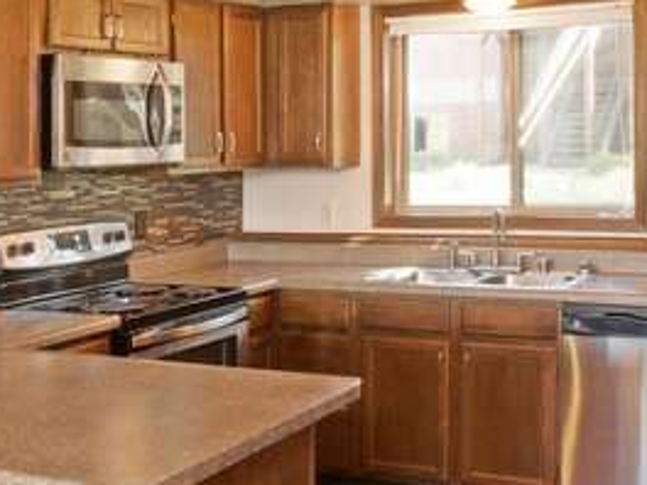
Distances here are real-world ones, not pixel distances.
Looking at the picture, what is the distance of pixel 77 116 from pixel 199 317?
2.71 ft

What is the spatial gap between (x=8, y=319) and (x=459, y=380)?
5.63 feet

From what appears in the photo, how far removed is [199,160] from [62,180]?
25.2 inches

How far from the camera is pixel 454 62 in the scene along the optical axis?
5.24 metres

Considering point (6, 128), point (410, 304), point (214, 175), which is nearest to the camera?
point (6, 128)

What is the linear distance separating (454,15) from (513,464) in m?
1.98

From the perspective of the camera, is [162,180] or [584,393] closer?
[584,393]

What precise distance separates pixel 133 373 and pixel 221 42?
7.71 ft

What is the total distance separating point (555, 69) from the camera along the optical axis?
502cm

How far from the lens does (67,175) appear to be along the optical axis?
440 cm

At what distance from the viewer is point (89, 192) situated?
14.9 ft

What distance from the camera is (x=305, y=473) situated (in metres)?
2.71

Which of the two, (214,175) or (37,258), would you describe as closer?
(37,258)

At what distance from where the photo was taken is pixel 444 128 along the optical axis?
5279 millimetres

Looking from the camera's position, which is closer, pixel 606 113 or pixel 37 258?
pixel 37 258

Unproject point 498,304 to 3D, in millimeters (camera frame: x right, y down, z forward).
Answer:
(654, 234, 4363)

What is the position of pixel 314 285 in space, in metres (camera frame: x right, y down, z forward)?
(-0.04, 0.17, 4.68)

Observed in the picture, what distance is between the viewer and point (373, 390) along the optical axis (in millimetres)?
4590

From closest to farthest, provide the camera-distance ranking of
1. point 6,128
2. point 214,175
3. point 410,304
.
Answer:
point 6,128, point 410,304, point 214,175

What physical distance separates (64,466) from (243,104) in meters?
3.16

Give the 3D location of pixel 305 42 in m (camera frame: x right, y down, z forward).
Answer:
(-0.08, -0.89, 5.14)

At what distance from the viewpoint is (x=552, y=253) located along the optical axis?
485 cm

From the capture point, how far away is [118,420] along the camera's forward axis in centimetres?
239
